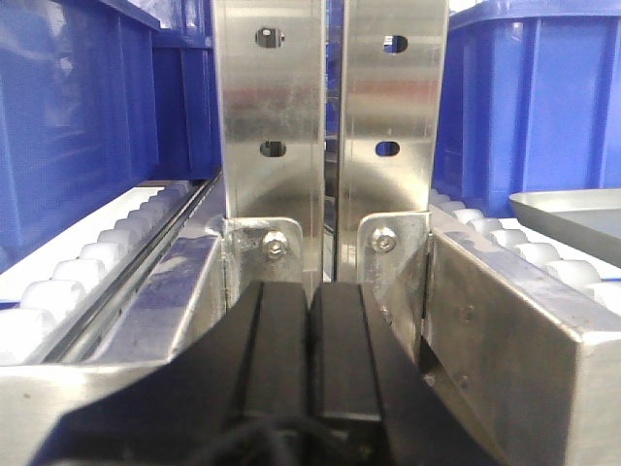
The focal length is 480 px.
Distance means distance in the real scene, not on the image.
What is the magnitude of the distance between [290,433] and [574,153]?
1.405 ft

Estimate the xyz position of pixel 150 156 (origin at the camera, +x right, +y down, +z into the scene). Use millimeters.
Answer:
(-159, -58, 514)

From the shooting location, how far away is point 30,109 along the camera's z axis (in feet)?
0.94

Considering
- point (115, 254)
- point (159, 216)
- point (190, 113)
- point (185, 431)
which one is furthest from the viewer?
point (190, 113)

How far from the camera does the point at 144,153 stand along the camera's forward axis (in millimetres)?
491

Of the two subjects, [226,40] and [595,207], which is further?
[595,207]

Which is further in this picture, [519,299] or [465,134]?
[465,134]

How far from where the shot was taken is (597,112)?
40.7 centimetres

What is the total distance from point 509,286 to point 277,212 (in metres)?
0.11

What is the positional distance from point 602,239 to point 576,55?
145 mm

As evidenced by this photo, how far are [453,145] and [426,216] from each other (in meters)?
0.21

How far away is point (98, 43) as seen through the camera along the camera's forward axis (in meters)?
0.39

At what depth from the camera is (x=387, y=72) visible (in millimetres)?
218

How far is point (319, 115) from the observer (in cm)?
21.4

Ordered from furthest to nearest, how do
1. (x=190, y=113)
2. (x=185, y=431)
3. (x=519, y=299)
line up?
(x=190, y=113)
(x=519, y=299)
(x=185, y=431)

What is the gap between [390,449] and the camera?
57 millimetres

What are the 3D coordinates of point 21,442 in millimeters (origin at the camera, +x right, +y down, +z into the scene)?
(-57, 47, 99)

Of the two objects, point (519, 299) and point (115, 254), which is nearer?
point (519, 299)

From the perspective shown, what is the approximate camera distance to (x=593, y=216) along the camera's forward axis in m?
0.38

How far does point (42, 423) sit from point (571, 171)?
1.431 feet

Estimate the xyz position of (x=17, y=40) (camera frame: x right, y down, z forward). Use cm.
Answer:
(-16.1, -9.8, 27.6)

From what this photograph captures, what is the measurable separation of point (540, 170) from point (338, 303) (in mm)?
378

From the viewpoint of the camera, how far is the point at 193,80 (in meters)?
0.61
